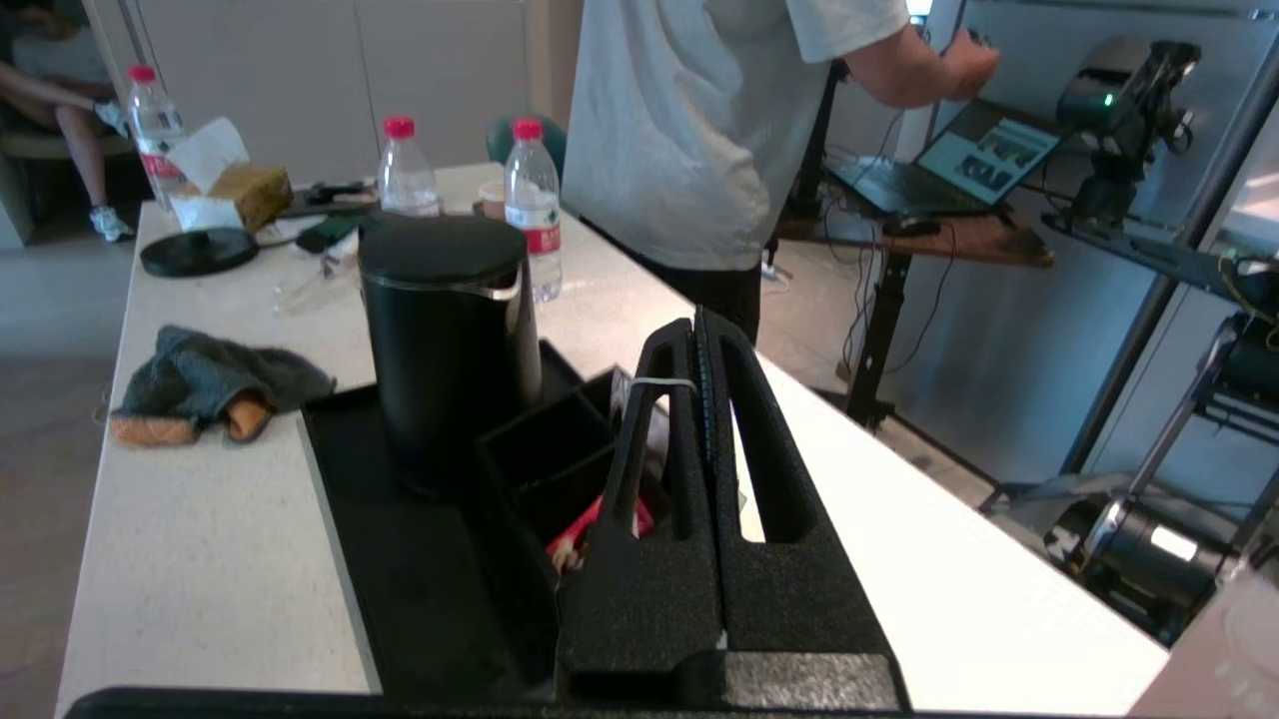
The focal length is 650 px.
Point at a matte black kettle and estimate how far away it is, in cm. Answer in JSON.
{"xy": [442, 263], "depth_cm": 42.8}
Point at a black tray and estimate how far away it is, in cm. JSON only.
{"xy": [455, 595], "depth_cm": 42.5}
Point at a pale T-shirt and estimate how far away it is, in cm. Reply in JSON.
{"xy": [703, 71], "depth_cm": 88.7}
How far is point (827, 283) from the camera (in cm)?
258.0
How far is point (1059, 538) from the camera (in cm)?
122.3
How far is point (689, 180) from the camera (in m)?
0.94
